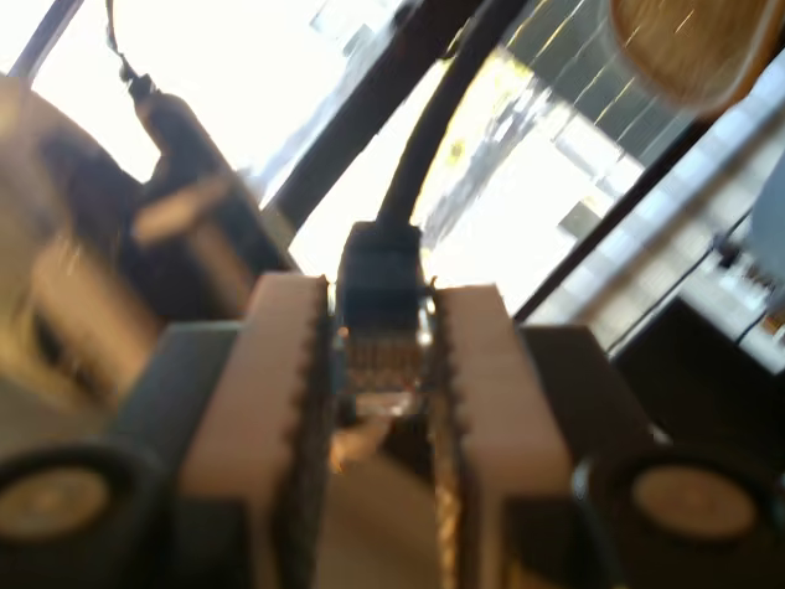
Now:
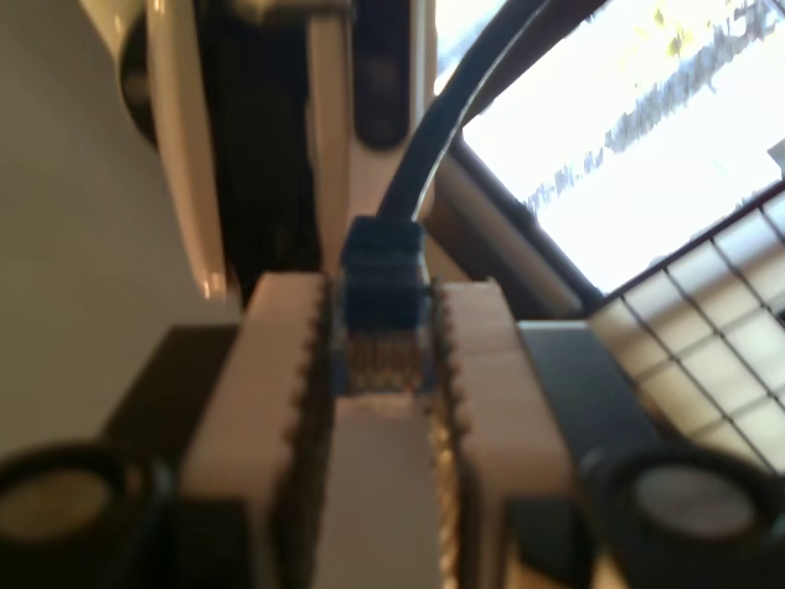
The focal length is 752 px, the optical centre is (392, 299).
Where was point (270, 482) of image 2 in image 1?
on the gripper
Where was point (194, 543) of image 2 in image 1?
on the gripper
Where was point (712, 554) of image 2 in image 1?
on the gripper
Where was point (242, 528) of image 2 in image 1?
on the gripper
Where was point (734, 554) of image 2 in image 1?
on the gripper
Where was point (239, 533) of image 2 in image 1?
on the gripper
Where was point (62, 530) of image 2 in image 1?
on the gripper
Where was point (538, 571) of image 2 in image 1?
on the gripper
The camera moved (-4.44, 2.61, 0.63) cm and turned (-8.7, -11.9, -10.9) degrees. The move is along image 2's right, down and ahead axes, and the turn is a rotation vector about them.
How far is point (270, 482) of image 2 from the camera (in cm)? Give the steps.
In image 1: it moves with the camera, so can't triangulate
Estimated depth ≈ 7.4 cm
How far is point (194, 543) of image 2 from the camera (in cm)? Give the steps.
In image 1: it moves with the camera, so can't triangulate
Estimated depth ≈ 6.9 cm
